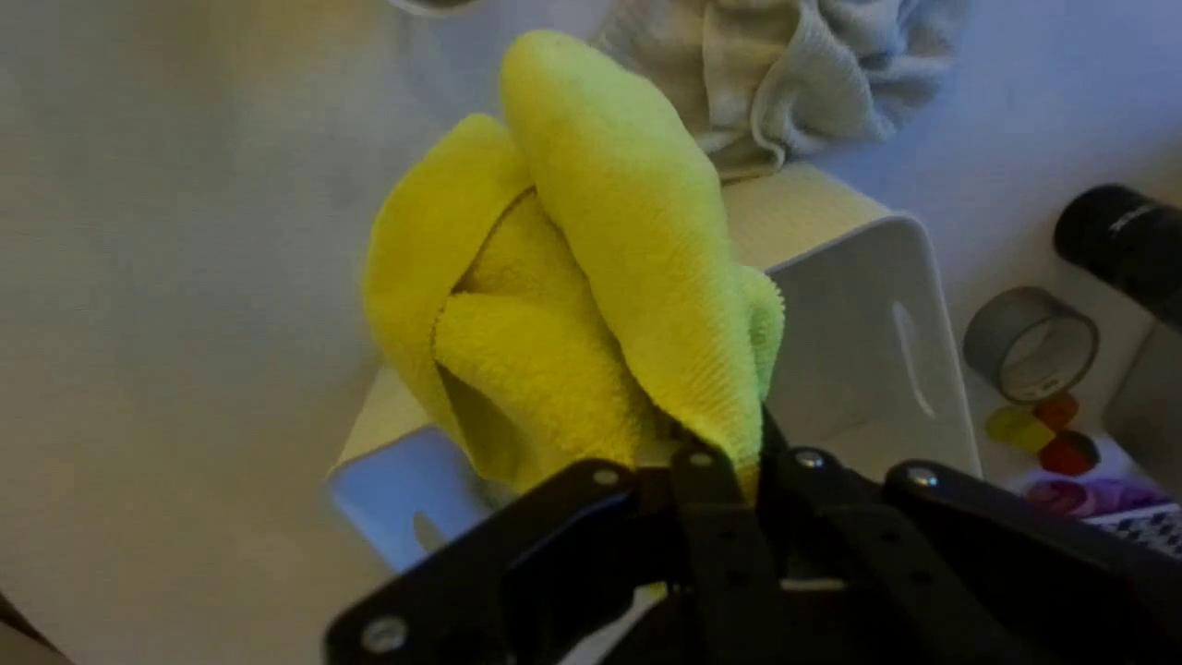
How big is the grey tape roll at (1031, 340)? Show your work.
Physical span ≈ 10.3 cm
Edge pixels: (986, 304), (1076, 383)
Span in pixels = √((1076 − 986)² + (383 − 304)²) = 120 px
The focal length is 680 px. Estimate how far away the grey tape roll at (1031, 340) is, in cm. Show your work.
Distance = focal length × physical span / span in pixels = 680 × 10.3 / 120 = 58.4 cm
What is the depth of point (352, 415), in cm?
58.4
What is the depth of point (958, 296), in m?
0.579
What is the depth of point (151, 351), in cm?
53.8
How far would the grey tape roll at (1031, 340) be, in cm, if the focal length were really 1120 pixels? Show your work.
Distance = focal length × physical span / span in pixels = 1120 × 10.3 / 120 = 96.1 cm
